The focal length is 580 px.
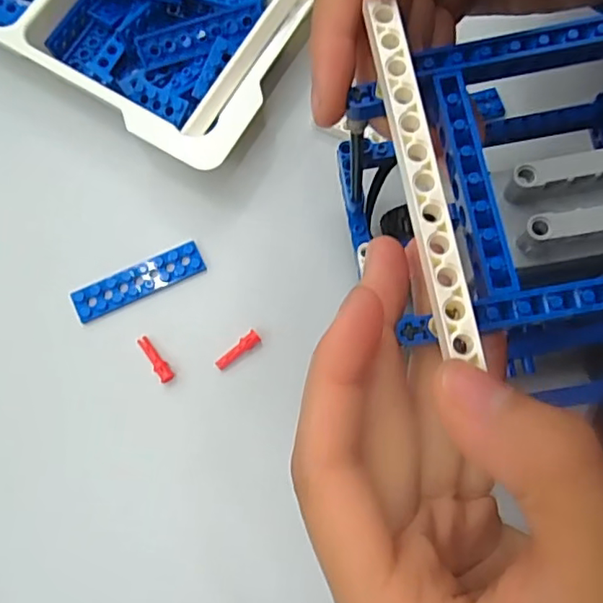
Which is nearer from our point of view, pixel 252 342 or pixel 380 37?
pixel 380 37

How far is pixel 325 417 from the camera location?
13.4 cm

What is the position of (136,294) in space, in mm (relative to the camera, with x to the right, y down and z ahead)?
(-79, -3, 275)

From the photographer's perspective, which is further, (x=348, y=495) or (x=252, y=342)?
(x=252, y=342)

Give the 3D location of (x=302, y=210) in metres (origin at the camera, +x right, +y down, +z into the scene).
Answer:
(0.001, -0.046, 0.289)

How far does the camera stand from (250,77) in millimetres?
273

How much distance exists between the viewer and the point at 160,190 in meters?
0.29

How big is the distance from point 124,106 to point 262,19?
78 mm

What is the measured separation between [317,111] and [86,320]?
0.16 metres

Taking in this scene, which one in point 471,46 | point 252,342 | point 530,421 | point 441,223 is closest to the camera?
point 530,421

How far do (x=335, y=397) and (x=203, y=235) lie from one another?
172 mm

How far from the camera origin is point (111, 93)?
268mm

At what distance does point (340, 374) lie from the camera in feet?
0.45

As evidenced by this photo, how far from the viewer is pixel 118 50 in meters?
0.29

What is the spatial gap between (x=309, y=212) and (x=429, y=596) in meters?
0.20

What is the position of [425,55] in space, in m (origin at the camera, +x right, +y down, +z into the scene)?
(0.034, -0.069, 0.160)

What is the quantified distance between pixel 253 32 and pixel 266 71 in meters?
0.02

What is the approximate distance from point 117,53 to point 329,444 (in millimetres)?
248

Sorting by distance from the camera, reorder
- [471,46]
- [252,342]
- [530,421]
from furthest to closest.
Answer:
[252,342], [471,46], [530,421]

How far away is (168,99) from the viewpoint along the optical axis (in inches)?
11.00

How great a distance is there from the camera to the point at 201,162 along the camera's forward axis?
0.866ft

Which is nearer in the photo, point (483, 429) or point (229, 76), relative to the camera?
point (483, 429)

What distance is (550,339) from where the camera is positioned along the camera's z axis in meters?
0.24
